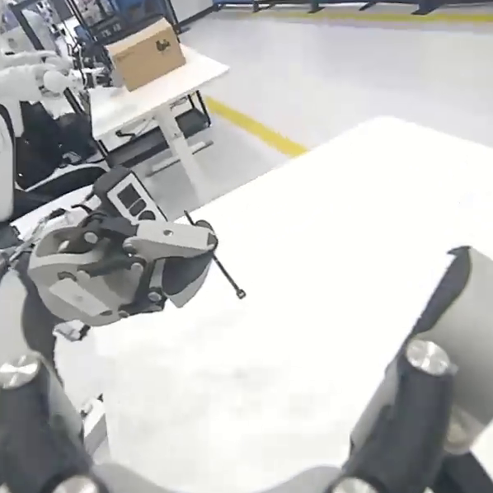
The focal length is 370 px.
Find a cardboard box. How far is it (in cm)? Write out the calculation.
Pixel: (151, 52)
Edge pixels: (136, 32), (158, 76)
Apparent span = sqrt((158 - 136)^2 + (76 - 32)^2) = 49 px
Real span: about 19.9 cm
Distance from the camera = focal length * real span / apparent span = 370 * 19.9 / 49 = 150.3 cm
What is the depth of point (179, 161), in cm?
227.8
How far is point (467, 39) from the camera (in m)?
2.01
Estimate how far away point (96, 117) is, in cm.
150.8
